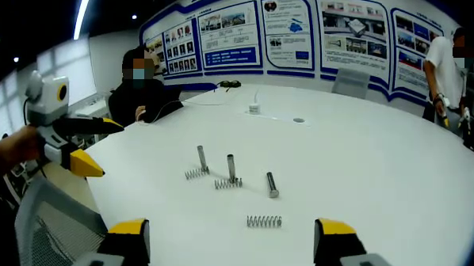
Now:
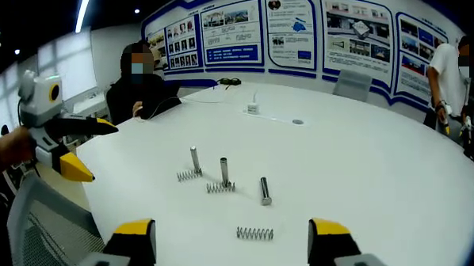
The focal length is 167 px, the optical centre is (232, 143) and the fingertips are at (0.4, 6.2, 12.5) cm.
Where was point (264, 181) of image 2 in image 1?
[270, 176]
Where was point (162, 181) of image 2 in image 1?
[169, 181]
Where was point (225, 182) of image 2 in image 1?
[232, 178]
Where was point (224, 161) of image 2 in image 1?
[231, 157]
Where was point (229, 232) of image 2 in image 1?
[238, 224]
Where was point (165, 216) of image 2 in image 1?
[173, 213]
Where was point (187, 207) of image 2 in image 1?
[195, 204]
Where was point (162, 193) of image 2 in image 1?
[170, 192]
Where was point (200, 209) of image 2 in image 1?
[207, 206]
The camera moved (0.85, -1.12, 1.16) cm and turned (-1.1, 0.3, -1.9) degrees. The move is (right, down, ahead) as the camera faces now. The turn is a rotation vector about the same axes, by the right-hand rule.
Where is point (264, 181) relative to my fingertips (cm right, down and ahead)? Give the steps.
Same point in image 1: (270, 176)
Lens distortion: small
Corrected for the turn = (270, 176) rotated by (1.1, -0.3, 1.9) degrees = (268, 174)
Parallax in y = 174 - 181 = -7 px, too small to triangulate
Depth ≈ 29.2 cm
Right of the camera ≈ 5.8 cm
Down from the camera ≈ 6.9 cm
Offset = (right, down, depth) - fingertips = (5.8, 6.9, 29.2) - (0.4, 6.2, 12.5) = (5.4, 0.7, 16.7) cm
Would the fingertips close on that exact spot? no
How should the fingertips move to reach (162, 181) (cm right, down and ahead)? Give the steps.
Same point in image 1: (169, 181)
Lens distortion: small
Corrected for the turn = (169, 181) rotated by (1.1, -0.3, 1.9) degrees = (167, 176)
Parallax in x = 167 - 162 = 5 px, too small to triangulate
Depth ≈ 32.1 cm
Right of the camera ≈ -14.6 cm
Down from the camera ≈ 8.0 cm
Offset = (right, down, depth) - fingertips = (-14.6, 8.0, 32.1) - (0.4, 6.2, 12.5) = (-15.0, 1.8, 19.6) cm
Would the fingertips close on that exact spot? no
